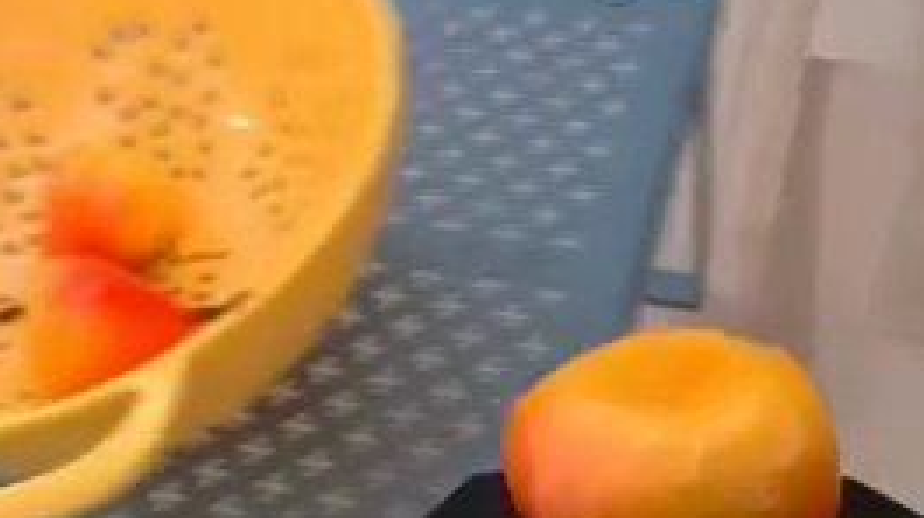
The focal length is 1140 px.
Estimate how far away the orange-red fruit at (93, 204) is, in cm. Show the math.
Actual size: about 3.0 cm
Endpoints: (47, 204), (180, 204)
Apparent size = 180 - 47 = 133 px
Distance from the camera = focal length * actual size / apparent size = 1140 * 3.0 / 133 = 25.7 cm
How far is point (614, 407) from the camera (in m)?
0.092
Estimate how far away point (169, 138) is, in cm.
29.2
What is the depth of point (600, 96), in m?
0.313
